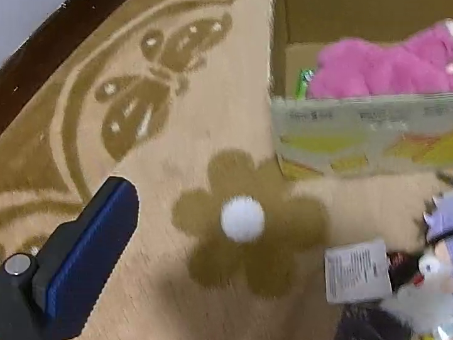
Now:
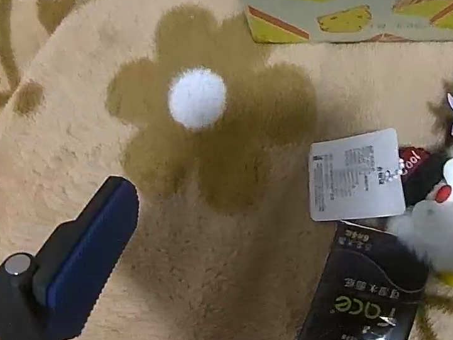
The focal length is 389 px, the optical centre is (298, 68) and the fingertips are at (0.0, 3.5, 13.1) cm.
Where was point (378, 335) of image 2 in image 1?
out of view
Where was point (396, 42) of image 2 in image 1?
[388, 175]
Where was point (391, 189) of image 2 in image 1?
[382, 279]
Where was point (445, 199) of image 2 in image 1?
[421, 283]
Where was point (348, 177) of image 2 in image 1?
[352, 272]
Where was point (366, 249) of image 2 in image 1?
[366, 319]
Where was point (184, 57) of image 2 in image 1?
[231, 188]
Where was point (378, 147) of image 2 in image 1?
[373, 251]
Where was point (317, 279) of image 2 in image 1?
out of view
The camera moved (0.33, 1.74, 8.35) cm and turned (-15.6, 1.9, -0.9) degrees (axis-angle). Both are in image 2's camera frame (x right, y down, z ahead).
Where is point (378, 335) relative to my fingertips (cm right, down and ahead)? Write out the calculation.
Same point in image 1: out of view, so can't triangulate
Estimated depth ≈ 13.4 cm
Right of the camera ≈ 3.4 cm
Down from the camera ≈ 11.3 cm
Offset = (right, down, depth) - fingertips = (3.4, 11.3, 13.4) - (0.0, 3.5, 13.1) = (3.4, 7.8, 0.3) cm
If I closed now, would that point be between the fingertips? no
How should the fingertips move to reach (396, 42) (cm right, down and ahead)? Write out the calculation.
Same point in image 1: (388, 175)
Lens distortion: too large to triangulate
Estimated depth ≈ 22.2 cm
Right of the camera ≈ 5.8 cm
Down from the camera ≈ -1.5 cm
Offset = (right, down, depth) - fingertips = (5.8, -1.5, 22.2) - (0.0, 3.5, 13.1) = (5.8, -5.0, 9.1) cm
If I closed now, would that point be between the fingertips? no
